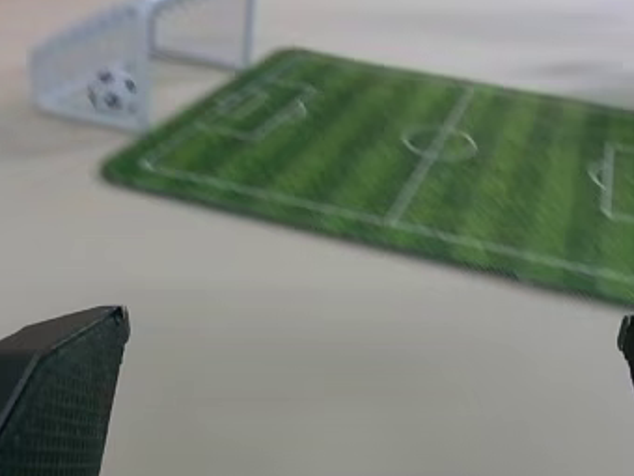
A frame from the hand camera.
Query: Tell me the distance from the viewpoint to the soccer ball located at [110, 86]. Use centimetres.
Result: Around 31.7 centimetres.
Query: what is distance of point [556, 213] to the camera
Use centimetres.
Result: Around 27.8 centimetres.
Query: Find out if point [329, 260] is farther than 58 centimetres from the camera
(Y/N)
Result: N.
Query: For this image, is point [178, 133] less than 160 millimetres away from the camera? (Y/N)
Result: N.
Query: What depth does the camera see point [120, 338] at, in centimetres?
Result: Around 10.1 centimetres.
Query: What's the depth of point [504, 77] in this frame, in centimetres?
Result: Around 42.4 centimetres.
